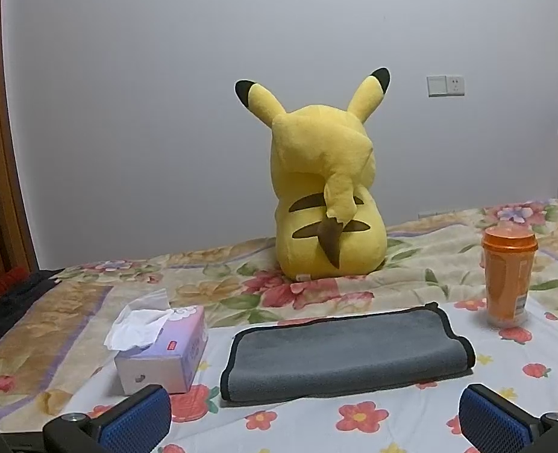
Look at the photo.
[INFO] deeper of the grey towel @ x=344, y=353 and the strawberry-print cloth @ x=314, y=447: the grey towel
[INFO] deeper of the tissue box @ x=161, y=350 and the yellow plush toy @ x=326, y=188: the yellow plush toy
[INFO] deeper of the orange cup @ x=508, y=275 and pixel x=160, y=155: pixel x=160, y=155
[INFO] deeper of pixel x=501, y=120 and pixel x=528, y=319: pixel x=501, y=120
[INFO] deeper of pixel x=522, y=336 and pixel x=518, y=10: pixel x=518, y=10
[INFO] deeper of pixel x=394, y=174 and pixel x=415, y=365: pixel x=394, y=174
